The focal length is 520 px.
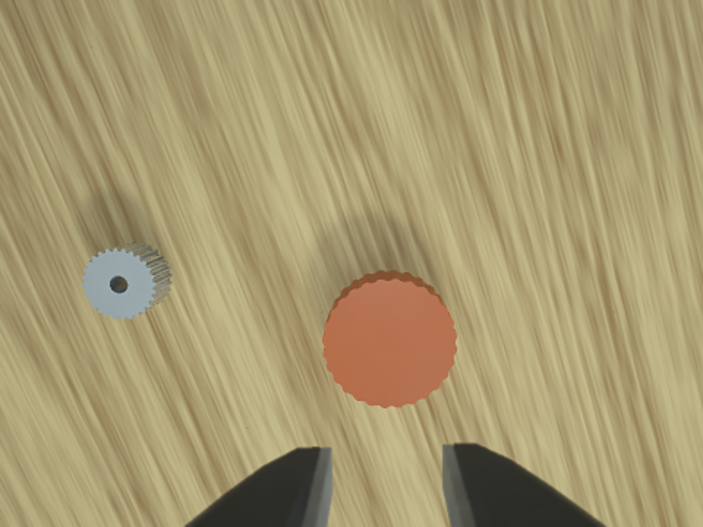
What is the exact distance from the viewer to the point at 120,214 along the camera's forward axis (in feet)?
0.751

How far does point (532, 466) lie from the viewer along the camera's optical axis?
0.789ft

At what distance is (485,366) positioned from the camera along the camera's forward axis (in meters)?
0.233

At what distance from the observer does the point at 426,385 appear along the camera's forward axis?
0.215 metres

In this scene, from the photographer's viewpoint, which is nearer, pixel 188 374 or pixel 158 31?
pixel 158 31

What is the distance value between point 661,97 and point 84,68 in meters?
0.237

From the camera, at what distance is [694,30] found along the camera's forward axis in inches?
8.01

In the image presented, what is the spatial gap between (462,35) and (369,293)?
0.364 ft

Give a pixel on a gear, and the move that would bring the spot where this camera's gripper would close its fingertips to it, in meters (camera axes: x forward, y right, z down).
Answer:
(139, 275), offset (0.109, -0.092, -0.037)

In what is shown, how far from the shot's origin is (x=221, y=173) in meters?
0.224

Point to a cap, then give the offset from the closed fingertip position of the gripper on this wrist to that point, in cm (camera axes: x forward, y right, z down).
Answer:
[388, 340], offset (10.6, 0.8, -1.0)

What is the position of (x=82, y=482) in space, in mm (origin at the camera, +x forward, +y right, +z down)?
(252, -125, 102)

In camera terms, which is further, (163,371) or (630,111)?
(163,371)

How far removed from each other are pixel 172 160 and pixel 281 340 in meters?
0.090

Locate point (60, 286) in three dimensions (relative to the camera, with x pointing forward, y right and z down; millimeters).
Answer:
(236, -126, 10)

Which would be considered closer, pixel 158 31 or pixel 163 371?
pixel 158 31

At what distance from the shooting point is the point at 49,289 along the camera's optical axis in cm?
23.6

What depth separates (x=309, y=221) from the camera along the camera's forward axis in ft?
0.739

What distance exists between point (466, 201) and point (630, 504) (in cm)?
16.7
